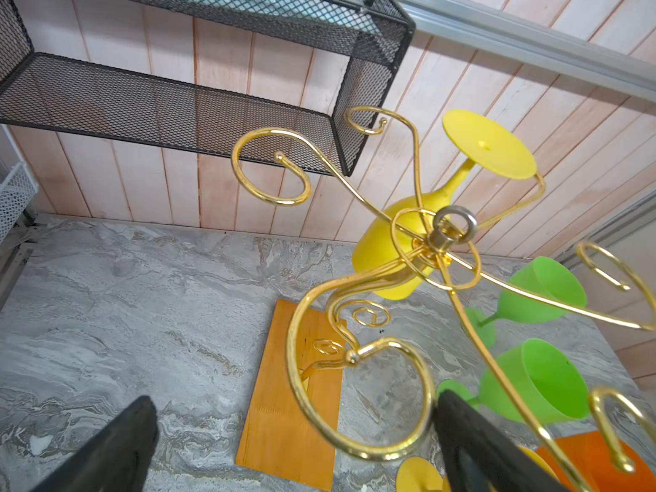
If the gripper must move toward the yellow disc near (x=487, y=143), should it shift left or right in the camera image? right
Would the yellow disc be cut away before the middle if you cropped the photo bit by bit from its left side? no
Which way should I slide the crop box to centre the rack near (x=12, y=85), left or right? left
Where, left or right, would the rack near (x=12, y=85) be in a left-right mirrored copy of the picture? right
